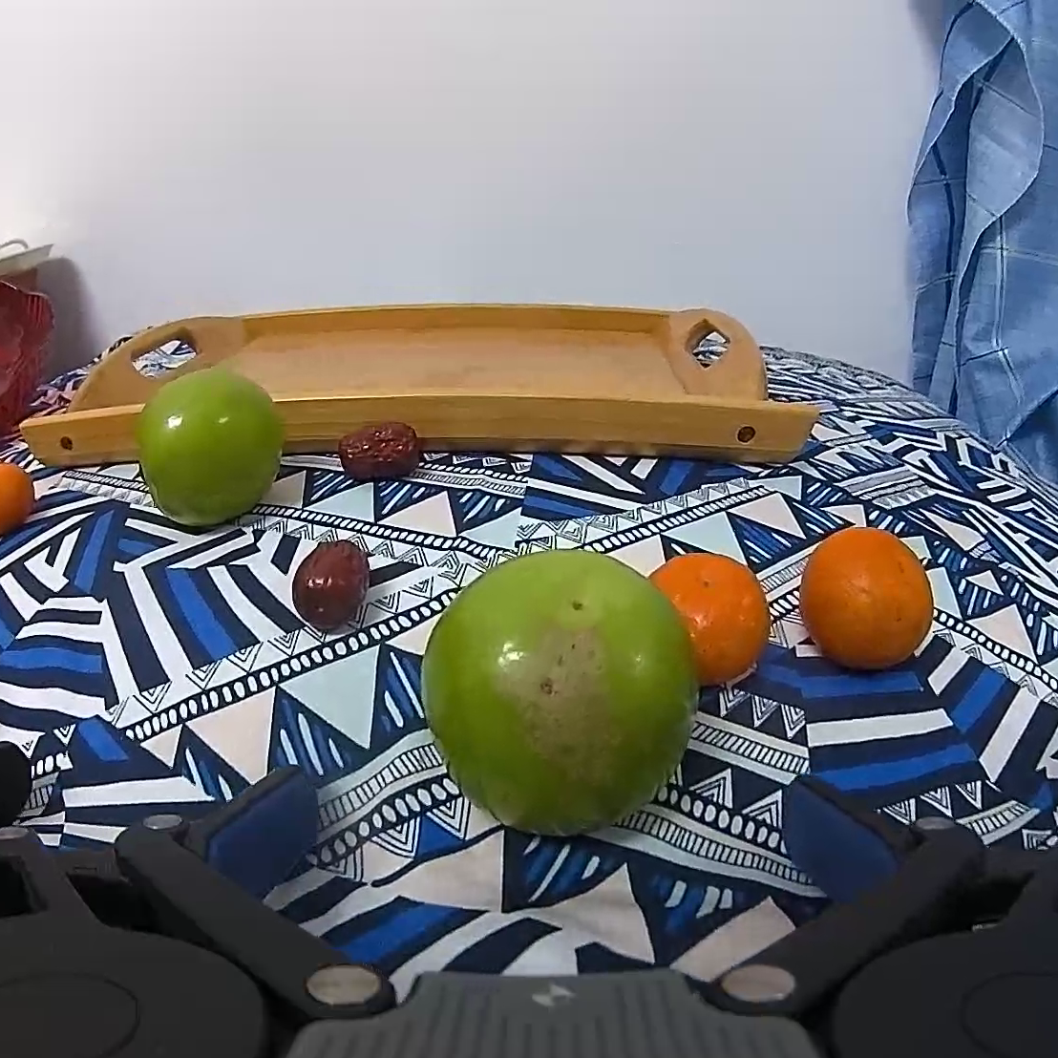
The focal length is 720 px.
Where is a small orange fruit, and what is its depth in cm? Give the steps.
Position in the image: (718, 597)
Opposite edges: (691, 553), (748, 670)
Size in the image = sqrt((748 - 691)^2 + (670 - 553)^2) = 130 px
True size ≈ 3.3 cm
Depth = focal length * true size / size in the image = 720 * 3.3 / 130 = 18.3 cm
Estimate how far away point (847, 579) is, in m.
0.178
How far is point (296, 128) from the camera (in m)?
0.551
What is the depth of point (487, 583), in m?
0.138
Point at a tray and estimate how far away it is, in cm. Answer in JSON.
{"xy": [543, 359], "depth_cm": 40.4}
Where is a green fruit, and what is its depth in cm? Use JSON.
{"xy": [560, 669], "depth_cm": 12.1}
